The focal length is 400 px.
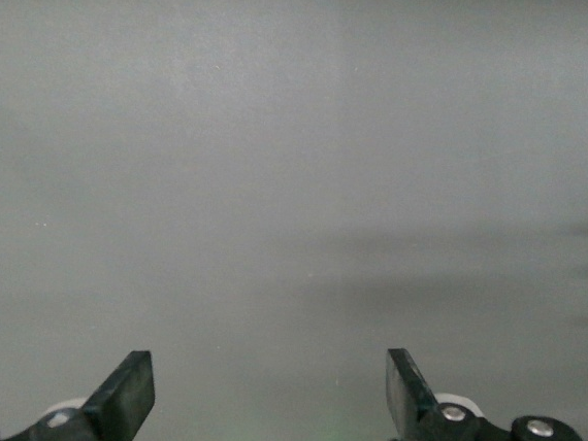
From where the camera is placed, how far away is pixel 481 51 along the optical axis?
0.52 metres

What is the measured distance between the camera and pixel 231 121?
53.8 centimetres

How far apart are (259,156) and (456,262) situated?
32.2 cm

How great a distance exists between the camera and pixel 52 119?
540 millimetres

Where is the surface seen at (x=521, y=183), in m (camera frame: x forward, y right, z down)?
(0.553, 0.317, -0.051)

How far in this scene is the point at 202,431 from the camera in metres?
0.65

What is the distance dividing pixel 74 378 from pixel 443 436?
2.245 ft

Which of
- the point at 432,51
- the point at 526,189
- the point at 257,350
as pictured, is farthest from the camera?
the point at 257,350

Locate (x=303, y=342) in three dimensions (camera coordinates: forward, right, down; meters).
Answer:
(0.609, 0.015, 0.187)

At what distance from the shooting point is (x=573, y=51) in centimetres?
51.4

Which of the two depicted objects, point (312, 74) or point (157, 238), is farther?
point (157, 238)

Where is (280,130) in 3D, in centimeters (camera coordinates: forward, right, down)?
(54.0, -1.9, -12.1)

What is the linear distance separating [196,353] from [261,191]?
27.5cm

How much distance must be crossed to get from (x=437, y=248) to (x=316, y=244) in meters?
0.18

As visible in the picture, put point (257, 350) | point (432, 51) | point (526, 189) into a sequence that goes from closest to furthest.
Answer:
point (432, 51) → point (526, 189) → point (257, 350)

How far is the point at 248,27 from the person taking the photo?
0.51 meters

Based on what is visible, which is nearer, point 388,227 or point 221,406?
point 388,227

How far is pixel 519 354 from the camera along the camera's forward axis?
0.61 meters

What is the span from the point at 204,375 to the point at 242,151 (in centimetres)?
35.3

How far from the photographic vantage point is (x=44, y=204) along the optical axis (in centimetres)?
56.5

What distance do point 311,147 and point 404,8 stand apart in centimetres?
21.1

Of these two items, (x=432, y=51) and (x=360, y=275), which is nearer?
(x=432, y=51)

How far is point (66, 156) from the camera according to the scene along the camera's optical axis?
0.55 metres
